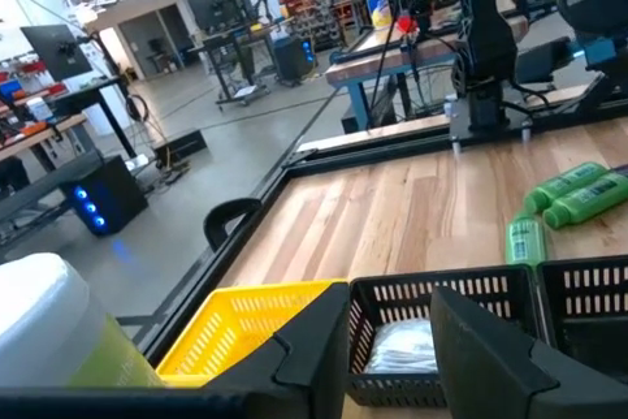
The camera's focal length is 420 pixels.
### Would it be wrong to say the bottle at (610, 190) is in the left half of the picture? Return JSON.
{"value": "yes"}

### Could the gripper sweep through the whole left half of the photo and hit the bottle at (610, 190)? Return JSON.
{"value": "no"}

